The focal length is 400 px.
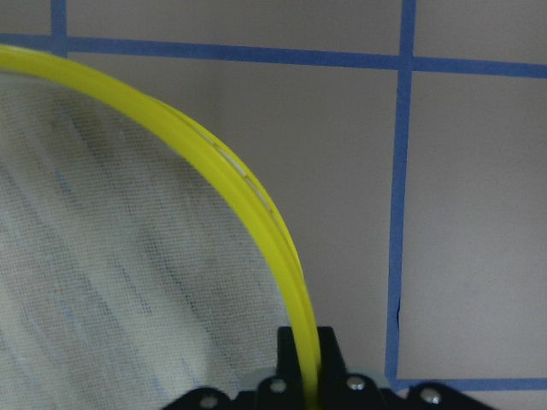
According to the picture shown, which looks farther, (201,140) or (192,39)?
(192,39)

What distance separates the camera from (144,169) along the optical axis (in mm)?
160

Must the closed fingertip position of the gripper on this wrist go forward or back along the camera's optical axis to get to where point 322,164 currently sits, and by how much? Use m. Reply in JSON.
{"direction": "forward", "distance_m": 0.122}

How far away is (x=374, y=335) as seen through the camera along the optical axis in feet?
0.975

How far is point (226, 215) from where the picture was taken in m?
0.161

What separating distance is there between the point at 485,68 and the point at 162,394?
0.953ft

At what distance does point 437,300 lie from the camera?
0.298m

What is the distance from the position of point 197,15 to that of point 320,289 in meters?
0.210

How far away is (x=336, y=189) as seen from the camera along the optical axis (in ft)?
0.932

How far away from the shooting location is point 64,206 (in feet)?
0.539

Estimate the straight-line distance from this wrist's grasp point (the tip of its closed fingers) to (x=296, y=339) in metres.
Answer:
0.034

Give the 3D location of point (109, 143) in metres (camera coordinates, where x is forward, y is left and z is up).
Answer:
(0.158, 0.067, 0.024)

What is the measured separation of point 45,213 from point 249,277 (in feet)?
0.293

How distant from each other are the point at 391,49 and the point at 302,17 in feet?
0.217

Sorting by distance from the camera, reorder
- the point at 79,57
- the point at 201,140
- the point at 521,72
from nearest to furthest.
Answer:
the point at 201,140, the point at 79,57, the point at 521,72

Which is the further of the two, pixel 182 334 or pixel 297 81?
pixel 297 81

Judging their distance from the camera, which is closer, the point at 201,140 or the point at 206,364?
the point at 201,140

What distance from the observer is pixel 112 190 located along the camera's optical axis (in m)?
0.163

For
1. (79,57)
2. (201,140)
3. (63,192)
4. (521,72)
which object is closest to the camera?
(201,140)

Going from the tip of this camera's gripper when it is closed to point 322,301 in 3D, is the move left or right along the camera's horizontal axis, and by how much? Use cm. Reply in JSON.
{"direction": "right", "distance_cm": 2.2}

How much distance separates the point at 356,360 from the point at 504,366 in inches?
4.65

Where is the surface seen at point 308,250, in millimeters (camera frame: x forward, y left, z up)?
(287, -22, -35)

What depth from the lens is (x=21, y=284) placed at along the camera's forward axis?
0.166 metres

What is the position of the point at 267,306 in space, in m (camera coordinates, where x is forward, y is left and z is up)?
(0.164, 0.004, -0.043)

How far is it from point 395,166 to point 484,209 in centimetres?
7.6

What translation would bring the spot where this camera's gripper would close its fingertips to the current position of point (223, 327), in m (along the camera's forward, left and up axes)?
(0.009, 0.034, 0.006)

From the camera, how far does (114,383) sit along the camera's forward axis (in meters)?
0.173
